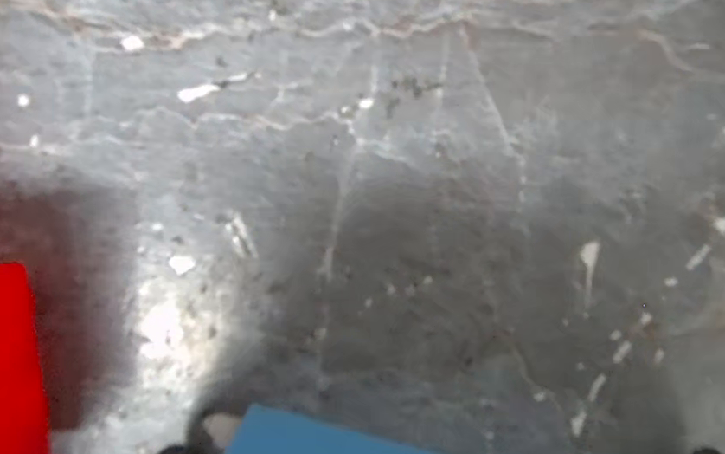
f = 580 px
the depth at the spot at (599, 86), in centimeters? No need to be exact. Roughly 9cm.
The spot at (614, 392) — depth, in centimeters? No need to be exact. Roughly 10cm.
Report the depth value at the spot at (175, 117). Give it in centimeters. No need to be exact. Roughly 9cm.
Taking depth into account, what's the distance between the spot at (461, 86) and the spot at (110, 87), in centimeters? No need to be exact. Roughly 5cm.
Find the depth of the spot at (429, 28). Give it in centimeters. No need to be exact. Roughly 9cm.
In the actual world, the spot at (599, 86) is how far from the spot at (175, 117), in centimeters? No need to be exact. Roughly 7cm.
Range to the spot at (461, 86), in centimeters? No need to be exact. Roughly 9cm.
Estimate the camera's range to the spot at (416, 121). Give it in centimeters. No need to be exact. Roughly 9cm.
